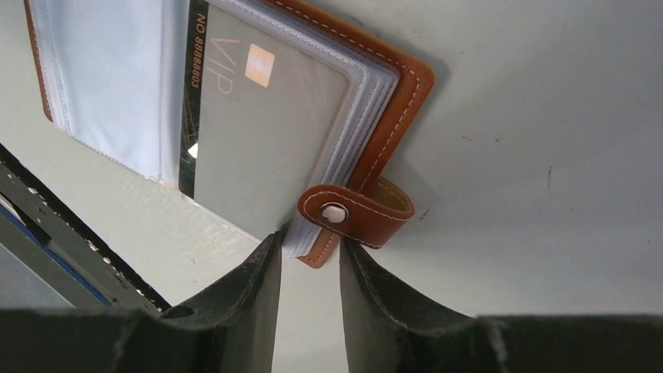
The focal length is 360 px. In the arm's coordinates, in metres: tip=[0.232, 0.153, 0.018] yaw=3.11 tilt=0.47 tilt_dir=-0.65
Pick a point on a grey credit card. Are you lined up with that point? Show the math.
Grey credit card: pixel (266, 133)
Spot straight below the gripper: (310, 240)
Offset right in the image ≈ -0.013 m
Offset up in the image ≈ 0.050 m
Image right, in the arm's axes = (cos(yaw), sin(yaw)) = (cos(3.11), sin(3.11)) = (-1.000, 0.032)
Image up, in the arm's axes = (-sin(yaw), cos(yaw)) = (-0.032, -1.000)
Move = offset right × image right + offset up × image up = -0.013 × (-1.000, 0.032) + 0.050 × (-0.032, -1.000) = (0.011, -0.050) m
New position = tip + move = (0.232, 0.153) + (0.011, -0.050) = (0.243, 0.103) m
Distance to move = √(0.011² + (-0.050)²) = 0.051 m
Lined up (within 0.02 m)? 0.051 ≥ 0.02, so no
